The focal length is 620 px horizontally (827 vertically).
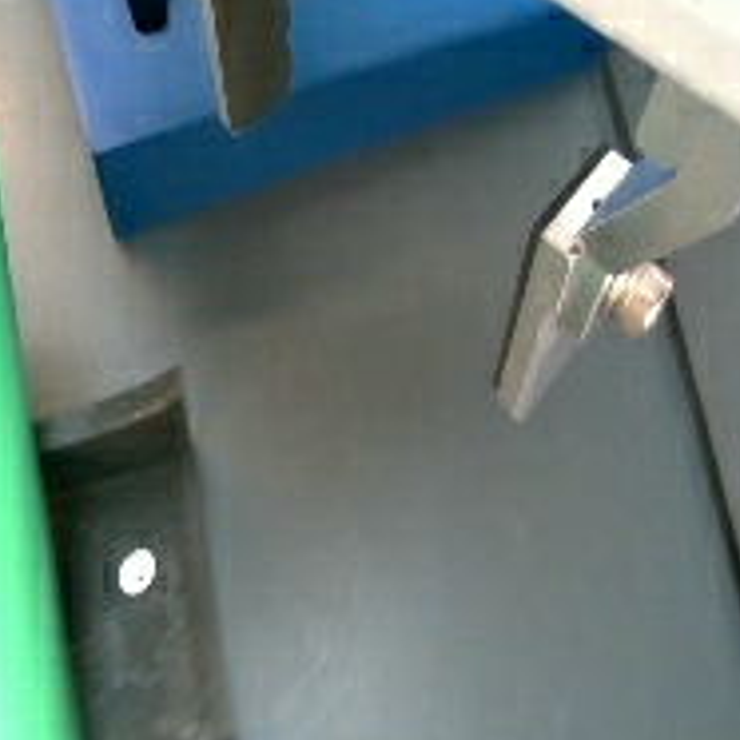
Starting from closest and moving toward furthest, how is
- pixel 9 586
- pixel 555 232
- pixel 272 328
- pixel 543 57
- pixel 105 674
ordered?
pixel 555 232, pixel 9 586, pixel 105 674, pixel 272 328, pixel 543 57

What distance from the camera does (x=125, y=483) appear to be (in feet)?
0.679

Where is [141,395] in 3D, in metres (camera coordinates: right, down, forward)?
(-0.058, 0.005, 0.154)

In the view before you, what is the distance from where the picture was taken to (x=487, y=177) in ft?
0.898

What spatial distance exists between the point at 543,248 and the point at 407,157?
0.160 m

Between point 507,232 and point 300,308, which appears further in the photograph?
point 507,232

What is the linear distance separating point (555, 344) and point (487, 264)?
0.143 m

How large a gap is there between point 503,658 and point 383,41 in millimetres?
174

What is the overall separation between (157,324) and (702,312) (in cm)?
22.6

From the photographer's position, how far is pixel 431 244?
26.1 centimetres

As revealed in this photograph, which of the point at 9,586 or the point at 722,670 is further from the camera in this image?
the point at 722,670

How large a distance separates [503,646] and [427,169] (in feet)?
0.485

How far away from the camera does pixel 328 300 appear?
0.803 ft

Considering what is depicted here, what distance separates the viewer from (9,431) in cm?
13.2

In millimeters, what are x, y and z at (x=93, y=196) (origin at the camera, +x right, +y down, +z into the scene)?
(-105, -50, 230)

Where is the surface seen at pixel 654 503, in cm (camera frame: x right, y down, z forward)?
(11.7, 4.1, 26.2)

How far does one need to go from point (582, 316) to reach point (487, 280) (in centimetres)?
14.6

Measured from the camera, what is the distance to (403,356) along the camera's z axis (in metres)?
0.248

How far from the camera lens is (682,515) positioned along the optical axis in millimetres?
264

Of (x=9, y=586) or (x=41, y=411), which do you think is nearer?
(x=9, y=586)

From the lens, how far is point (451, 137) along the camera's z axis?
273mm

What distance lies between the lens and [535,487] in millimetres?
250

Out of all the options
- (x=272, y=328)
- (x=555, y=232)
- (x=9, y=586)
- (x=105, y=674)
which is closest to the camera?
(x=555, y=232)
